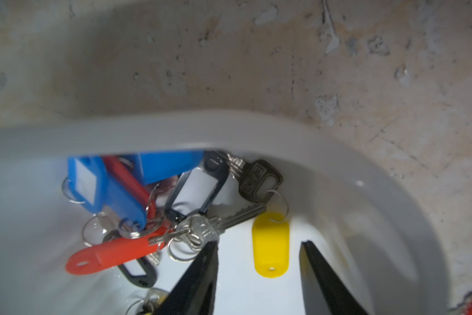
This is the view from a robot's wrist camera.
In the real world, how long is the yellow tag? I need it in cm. about 4.0 cm
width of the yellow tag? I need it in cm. about 2.2 cm
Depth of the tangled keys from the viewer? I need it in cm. about 11.1 cm
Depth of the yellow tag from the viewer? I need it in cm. about 11.0 cm
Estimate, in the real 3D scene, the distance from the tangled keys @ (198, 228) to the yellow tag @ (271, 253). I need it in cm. about 4.6 cm
